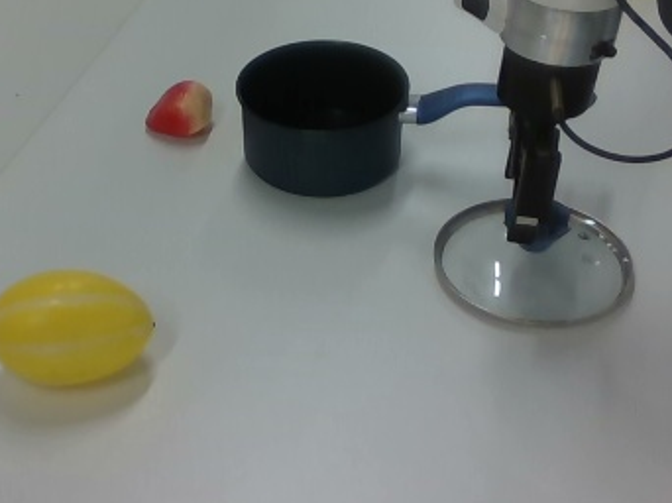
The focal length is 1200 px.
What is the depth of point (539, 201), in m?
0.969
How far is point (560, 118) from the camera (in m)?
0.939
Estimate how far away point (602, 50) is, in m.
0.899
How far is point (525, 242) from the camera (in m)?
0.991
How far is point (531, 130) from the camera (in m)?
0.949
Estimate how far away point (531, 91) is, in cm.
93.1
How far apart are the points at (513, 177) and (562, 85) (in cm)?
9.1
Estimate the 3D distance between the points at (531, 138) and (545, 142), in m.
0.011
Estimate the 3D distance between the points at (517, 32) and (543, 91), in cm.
5.3
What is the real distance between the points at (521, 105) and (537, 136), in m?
0.030
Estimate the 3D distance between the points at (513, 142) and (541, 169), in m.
0.049
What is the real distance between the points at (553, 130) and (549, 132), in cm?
0.3
